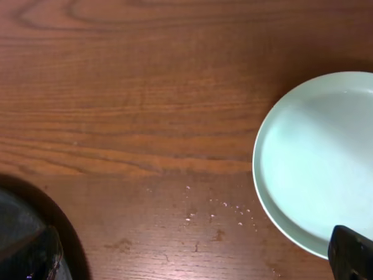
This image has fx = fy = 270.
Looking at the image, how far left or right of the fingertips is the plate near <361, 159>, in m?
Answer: 0.177 m right
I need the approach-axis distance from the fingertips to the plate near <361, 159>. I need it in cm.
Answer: 18.3 cm
